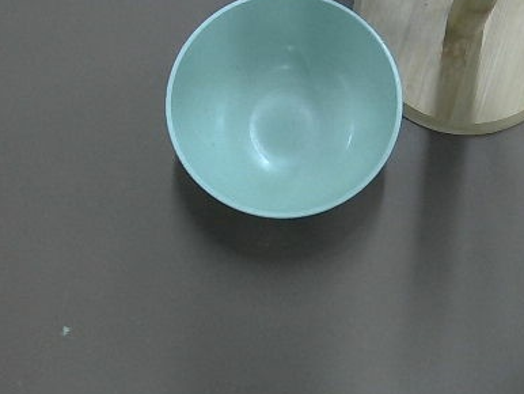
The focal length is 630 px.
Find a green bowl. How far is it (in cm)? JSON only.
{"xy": [285, 90], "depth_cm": 40.0}
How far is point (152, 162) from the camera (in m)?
0.407
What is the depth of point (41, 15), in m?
0.423
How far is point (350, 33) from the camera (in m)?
0.372
